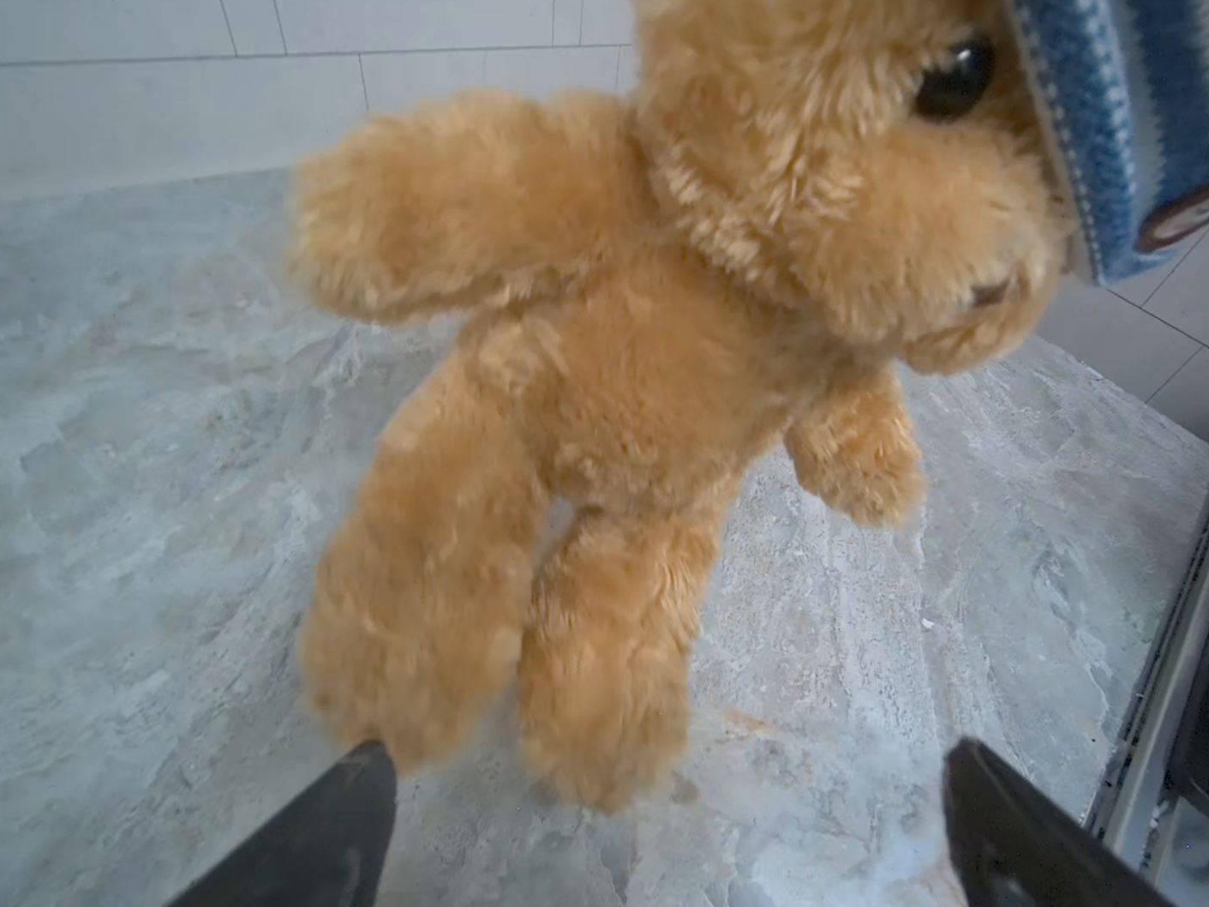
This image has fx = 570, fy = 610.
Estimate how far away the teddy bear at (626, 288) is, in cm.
12.7
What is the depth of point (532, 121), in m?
0.114
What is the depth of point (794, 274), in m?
0.109
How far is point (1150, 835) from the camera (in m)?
0.281
